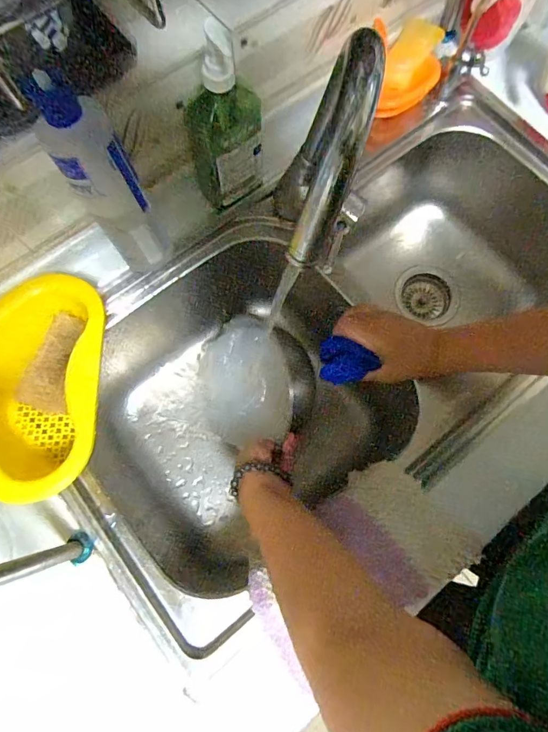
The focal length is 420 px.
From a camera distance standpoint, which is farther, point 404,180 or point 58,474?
point 404,180

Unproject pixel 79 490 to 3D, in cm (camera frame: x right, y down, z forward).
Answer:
(-21.0, 13.4, 46.1)

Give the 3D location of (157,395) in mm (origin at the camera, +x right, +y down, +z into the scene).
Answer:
(-186, 47, 678)

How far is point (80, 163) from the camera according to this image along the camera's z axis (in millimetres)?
374

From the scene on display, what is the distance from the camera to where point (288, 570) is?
13.06 inches

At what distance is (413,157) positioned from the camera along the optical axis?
648 mm

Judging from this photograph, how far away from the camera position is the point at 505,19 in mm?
549

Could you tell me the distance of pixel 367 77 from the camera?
27.4 cm

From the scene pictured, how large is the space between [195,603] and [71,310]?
1.122 ft

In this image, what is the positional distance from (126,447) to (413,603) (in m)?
0.451

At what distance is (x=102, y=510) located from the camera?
462 mm

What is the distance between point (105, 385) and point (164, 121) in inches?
14.99

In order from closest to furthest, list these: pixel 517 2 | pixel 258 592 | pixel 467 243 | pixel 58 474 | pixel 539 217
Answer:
1. pixel 58 474
2. pixel 258 592
3. pixel 517 2
4. pixel 539 217
5. pixel 467 243

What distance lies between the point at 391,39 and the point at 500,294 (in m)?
0.417

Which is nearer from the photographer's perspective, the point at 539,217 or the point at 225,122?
the point at 225,122

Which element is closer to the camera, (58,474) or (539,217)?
(58,474)

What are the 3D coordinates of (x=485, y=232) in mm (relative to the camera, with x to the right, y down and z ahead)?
(351, -221, 690)

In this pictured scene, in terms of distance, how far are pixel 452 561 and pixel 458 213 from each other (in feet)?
1.785

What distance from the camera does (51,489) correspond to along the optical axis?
373mm

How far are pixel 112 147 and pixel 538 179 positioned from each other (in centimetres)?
57.6

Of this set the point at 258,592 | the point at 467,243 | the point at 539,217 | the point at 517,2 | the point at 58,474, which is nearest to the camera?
the point at 58,474

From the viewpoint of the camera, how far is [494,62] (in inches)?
23.53

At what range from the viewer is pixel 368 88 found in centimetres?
28.0
